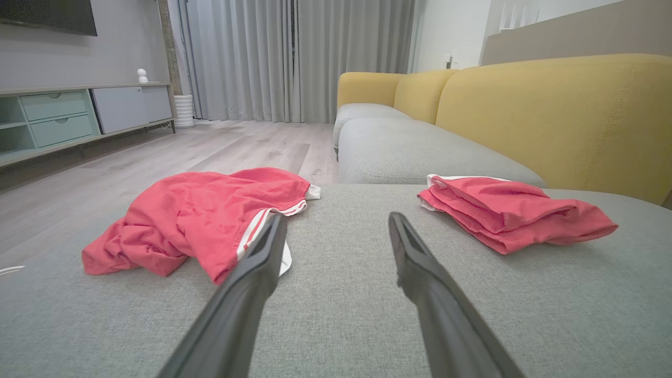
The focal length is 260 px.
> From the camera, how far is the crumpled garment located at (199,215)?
Looks like 27.5 centimetres.
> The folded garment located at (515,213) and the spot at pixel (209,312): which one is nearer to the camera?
Going with the spot at pixel (209,312).
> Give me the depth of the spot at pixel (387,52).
The depth is 337.4 centimetres.
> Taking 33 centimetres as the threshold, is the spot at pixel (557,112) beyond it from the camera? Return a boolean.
True
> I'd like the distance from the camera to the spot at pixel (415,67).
About 305.3 centimetres from the camera.
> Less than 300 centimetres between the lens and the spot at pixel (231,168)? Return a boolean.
True
